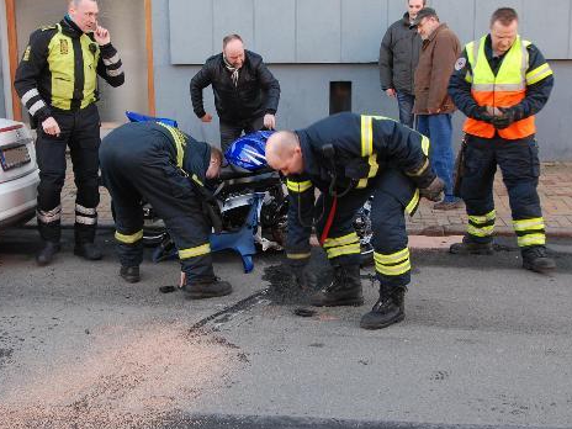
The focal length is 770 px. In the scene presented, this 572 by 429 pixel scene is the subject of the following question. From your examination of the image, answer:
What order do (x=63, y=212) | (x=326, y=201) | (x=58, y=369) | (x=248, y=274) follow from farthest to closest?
(x=63, y=212) > (x=248, y=274) > (x=326, y=201) > (x=58, y=369)

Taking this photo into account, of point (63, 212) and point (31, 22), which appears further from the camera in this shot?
point (31, 22)

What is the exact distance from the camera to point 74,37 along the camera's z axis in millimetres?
5986

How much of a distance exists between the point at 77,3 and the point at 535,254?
4.00m

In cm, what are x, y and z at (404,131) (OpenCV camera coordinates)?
(69, -49, 456)

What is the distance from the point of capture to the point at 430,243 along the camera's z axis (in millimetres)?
6739

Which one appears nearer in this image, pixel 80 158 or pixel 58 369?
pixel 58 369

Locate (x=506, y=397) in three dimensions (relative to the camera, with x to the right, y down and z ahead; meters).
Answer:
(1.06, 0.88, 3.84)

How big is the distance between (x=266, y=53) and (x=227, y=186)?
4431 millimetres

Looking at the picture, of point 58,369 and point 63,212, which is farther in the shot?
point 63,212

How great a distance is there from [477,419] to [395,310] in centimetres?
125

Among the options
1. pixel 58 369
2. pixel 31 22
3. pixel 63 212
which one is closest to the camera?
pixel 58 369

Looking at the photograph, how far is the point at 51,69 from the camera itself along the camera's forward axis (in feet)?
19.4

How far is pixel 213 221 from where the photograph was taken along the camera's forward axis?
525cm

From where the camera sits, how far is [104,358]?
13.9ft

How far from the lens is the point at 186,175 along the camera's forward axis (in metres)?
5.16

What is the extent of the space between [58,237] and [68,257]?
23cm

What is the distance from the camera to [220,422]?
140 inches

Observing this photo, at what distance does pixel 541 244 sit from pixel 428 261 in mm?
842

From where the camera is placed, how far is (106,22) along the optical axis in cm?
1019

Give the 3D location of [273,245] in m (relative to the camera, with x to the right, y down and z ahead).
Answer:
(-0.11, 0.25, 6.13)

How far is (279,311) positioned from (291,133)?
1.22 m

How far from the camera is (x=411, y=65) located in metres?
8.44
